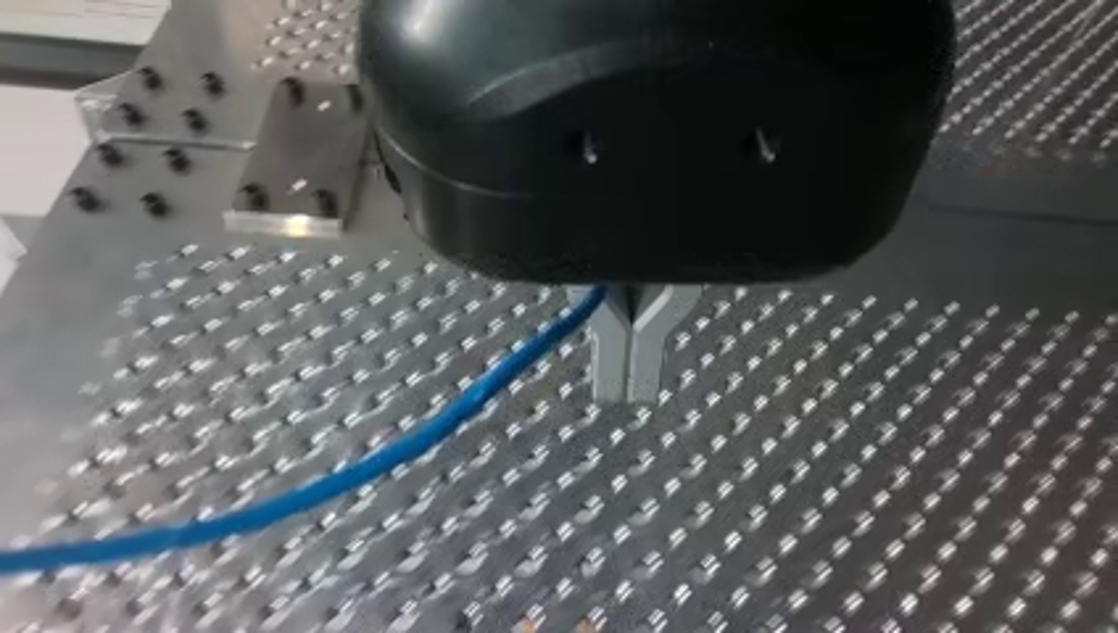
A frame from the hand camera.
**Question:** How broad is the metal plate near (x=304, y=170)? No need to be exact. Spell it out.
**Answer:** Five centimetres

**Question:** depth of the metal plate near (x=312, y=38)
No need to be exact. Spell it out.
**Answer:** Forty-five centimetres

